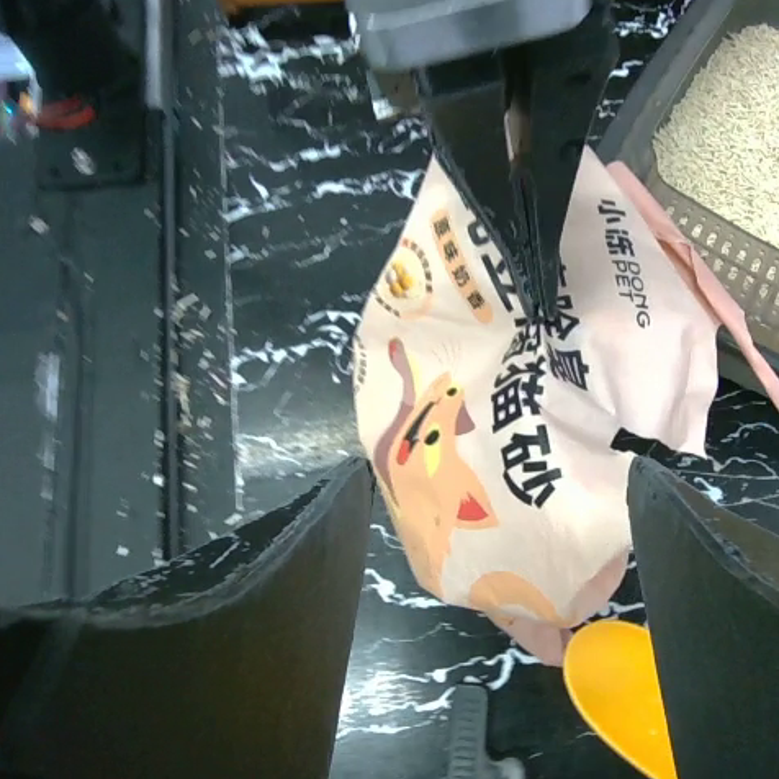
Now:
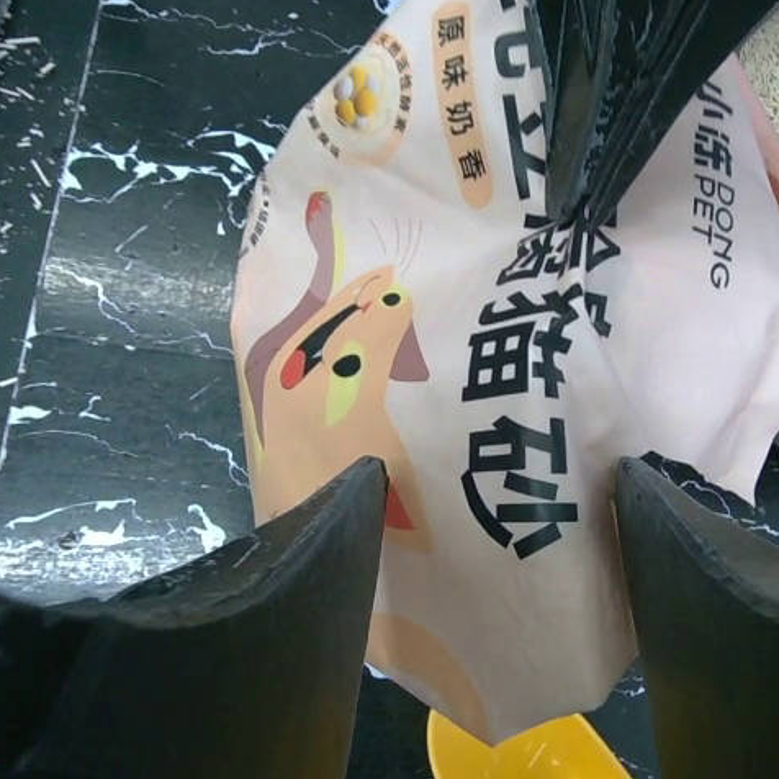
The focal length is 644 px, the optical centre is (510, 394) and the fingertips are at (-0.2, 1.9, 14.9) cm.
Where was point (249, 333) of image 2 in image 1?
[372, 439]
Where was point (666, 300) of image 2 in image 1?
[614, 342]
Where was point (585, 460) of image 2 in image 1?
[569, 444]
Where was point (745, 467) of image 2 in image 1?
[695, 433]
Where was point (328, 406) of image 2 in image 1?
[427, 465]
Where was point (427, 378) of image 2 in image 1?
[474, 428]
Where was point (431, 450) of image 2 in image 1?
[485, 467]
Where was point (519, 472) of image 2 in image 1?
[528, 460]
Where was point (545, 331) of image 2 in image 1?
[527, 382]
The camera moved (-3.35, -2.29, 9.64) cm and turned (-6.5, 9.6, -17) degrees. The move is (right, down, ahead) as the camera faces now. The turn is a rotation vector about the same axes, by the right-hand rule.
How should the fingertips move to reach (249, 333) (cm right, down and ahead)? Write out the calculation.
Same point in image 1: (372, 439)
Lens distortion: small
Corrected for the turn = (372, 439) rotated by (6.5, -9.6, 17) degrees = (258, 306)
Shift in y = 306 - 333 = -27 px
Pixels from centre = 306 - 394 = -88 px
Depth = (focal length × move down - pixels from centre × move ahead) / shift = (644 × (-2.29) - (-88) × 9.64) / (-27) = (-1474.76 - (-848.32)) / (-27) = -626.44 / (-27) = 23.2 cm
Right of the camera = (x - centre x) × depth / focal length = (249 - 510) × 23.2 / 644 = -9.4 cm
Down from the camera = (y - centre y) × depth / focal length = (333 - 394) × 23.2 / 644 = -2.2 cm
From the fingertips = (right, down, depth) - fingertips = (-9.4, -2.2, 23.2) - (-0.2, 1.9, 14.9) = (-9.2, -4.1, 8.3) cm
Between the fingers? no
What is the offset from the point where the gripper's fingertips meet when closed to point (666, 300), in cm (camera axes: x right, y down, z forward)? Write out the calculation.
Same point in image 1: (614, 342)
Lens distortion: small
Corrected for the turn = (614, 342) rotated by (6.5, -9.6, 17) degrees = (529, 287)
Shift in x = 529 - 666 = -137 px
Pixels from centre = 529 - 510 = 19 px
Depth = (focal length × move right - pixels from centre × move ahead) / shift = (644 × (-3.35) - 19 × 9.64) / (-137) = (-2157.4 - 183.16) / (-137) = -2340.56 / (-137) = 17.1 cm
Right of the camera = (x - centre x) × depth / focal length = (666 - 510) × 17.1 / 644 = 4.1 cm
Down from the camera = (y - centre y) × depth / focal length = (300 - 394) × 17.1 / 644 = -2.5 cm
From the fingertips = (right, down, depth) - fingertips = (4.1, -2.5, 17.1) - (-0.2, 1.9, 14.9) = (4.3, -4.4, 2.2) cm
Between the fingers? no
